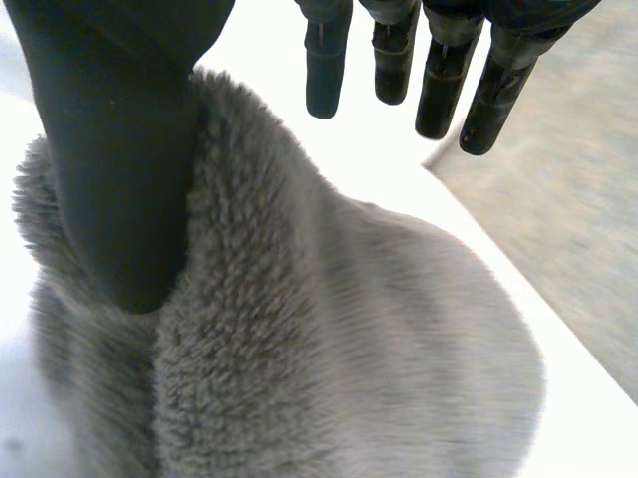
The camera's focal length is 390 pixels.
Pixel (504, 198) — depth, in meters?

around 0.743 meters

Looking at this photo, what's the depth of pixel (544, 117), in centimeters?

around 72.1 centimeters

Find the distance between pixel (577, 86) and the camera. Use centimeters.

around 69.0 centimeters

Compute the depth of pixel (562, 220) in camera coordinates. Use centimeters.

around 65.2 centimeters

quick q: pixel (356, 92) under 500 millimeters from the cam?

nope

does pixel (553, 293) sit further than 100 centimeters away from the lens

nope

